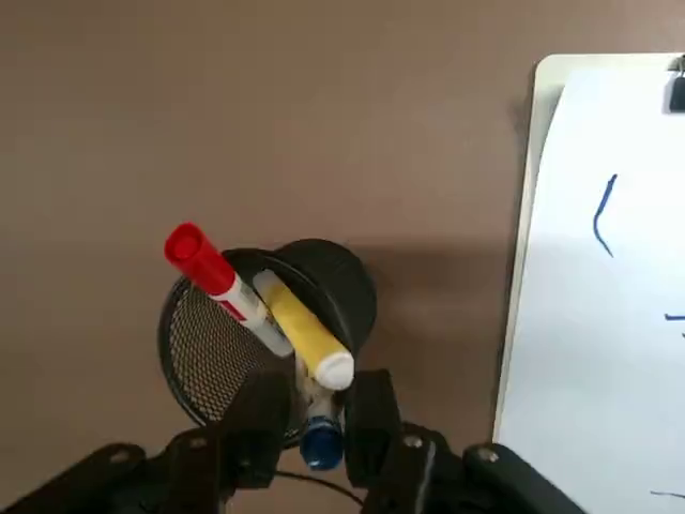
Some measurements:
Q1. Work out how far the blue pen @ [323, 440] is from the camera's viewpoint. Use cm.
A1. 12.4 cm

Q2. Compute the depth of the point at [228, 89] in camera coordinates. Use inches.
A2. 10.2 in

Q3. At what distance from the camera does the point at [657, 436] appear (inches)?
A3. 9.2 in

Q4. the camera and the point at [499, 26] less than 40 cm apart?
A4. yes

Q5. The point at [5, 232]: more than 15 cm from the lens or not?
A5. yes

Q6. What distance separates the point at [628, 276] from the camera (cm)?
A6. 22.4 cm

